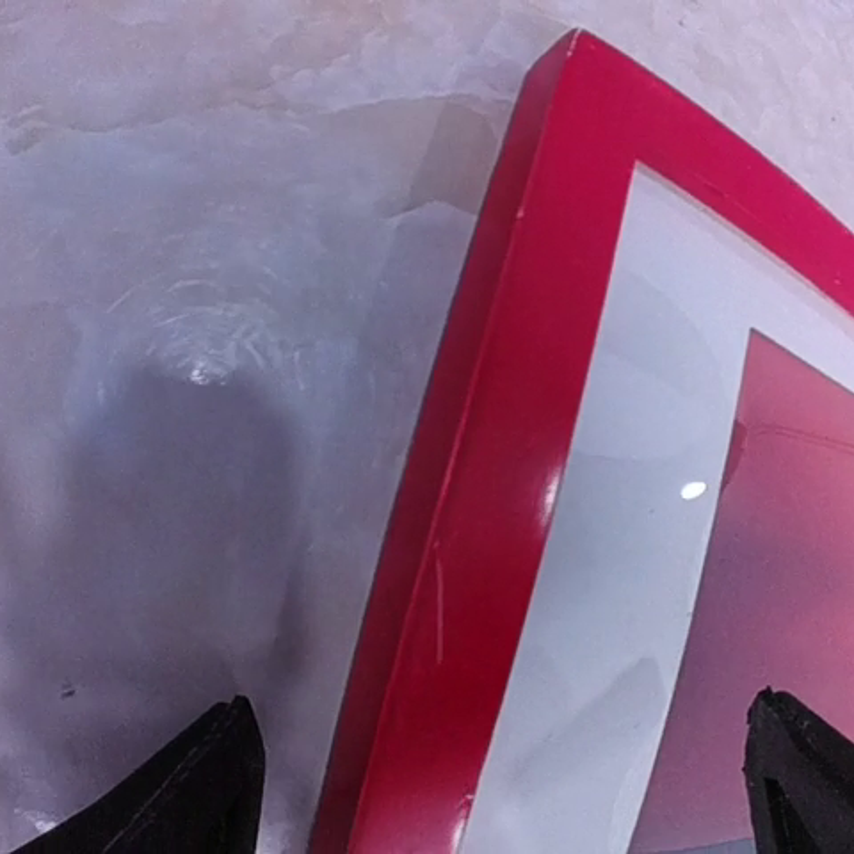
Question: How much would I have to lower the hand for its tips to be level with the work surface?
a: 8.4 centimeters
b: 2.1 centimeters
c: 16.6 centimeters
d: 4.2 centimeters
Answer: b

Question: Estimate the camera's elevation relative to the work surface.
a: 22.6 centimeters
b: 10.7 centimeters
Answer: b

